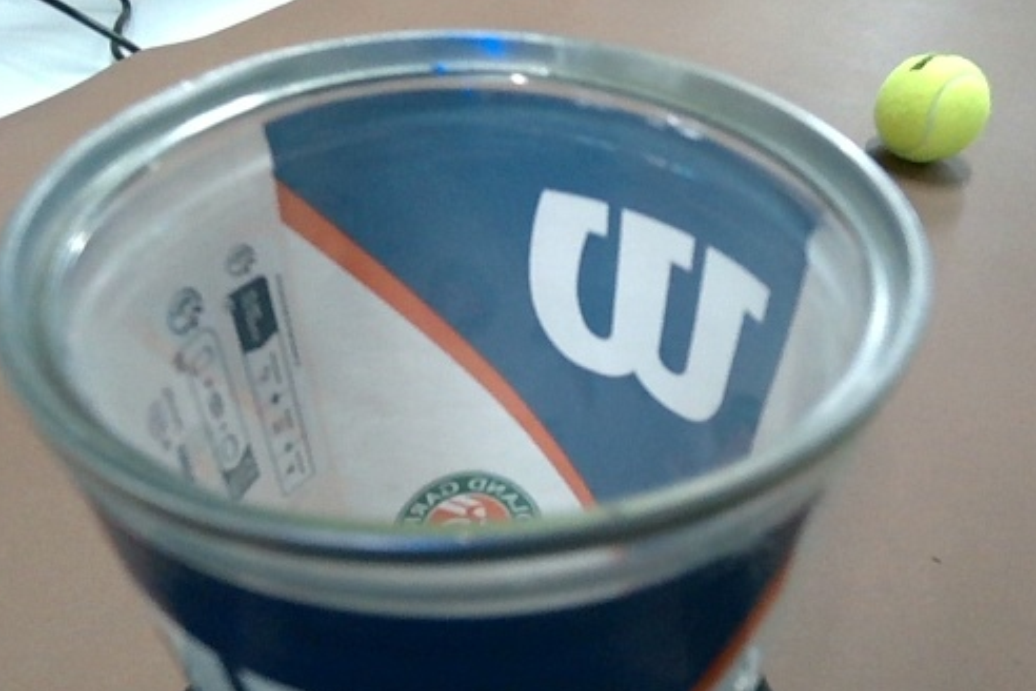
The z-distance from the camera to the can is 17 cm.
To fit around the yellow-green tennis ball, the fingers should spread 7 cm.
